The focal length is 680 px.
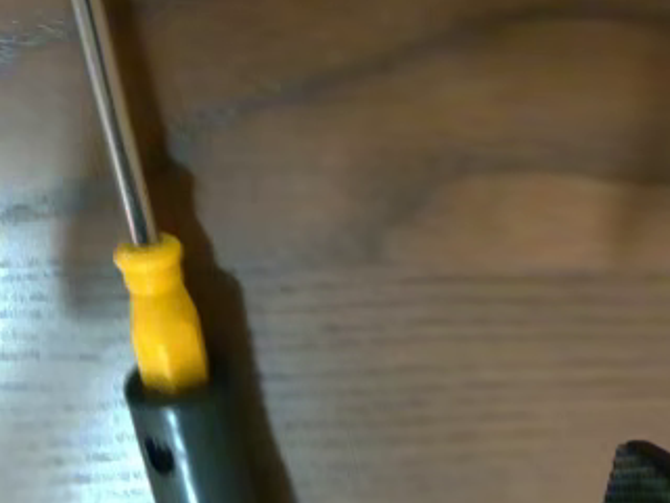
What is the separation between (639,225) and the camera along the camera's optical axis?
118 mm

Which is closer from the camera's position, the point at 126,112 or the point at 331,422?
the point at 126,112

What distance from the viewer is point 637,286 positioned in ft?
0.404

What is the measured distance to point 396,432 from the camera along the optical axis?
0.430 ft

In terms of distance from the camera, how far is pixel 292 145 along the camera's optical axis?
0.105 metres

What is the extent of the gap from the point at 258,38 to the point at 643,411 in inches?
3.94

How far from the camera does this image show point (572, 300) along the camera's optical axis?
123 millimetres

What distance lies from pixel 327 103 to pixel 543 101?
0.109 feet

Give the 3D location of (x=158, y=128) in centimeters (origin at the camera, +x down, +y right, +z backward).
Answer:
(-1.9, -2.7, -10.2)

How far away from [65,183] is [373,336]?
0.058m

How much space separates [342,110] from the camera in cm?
10.4

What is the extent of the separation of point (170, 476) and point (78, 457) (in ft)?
0.091

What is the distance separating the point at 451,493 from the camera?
0.457 feet

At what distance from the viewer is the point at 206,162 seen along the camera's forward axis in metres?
0.105

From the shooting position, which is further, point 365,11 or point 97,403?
point 97,403

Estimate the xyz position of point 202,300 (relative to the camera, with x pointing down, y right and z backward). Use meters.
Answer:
(0.008, -0.023, -0.115)

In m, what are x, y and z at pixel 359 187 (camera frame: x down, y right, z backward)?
(-0.010, 0.004, -0.110)

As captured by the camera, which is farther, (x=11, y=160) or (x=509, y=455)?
(x=509, y=455)

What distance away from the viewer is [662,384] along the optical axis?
0.133m

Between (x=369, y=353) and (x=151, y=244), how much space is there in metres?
0.044
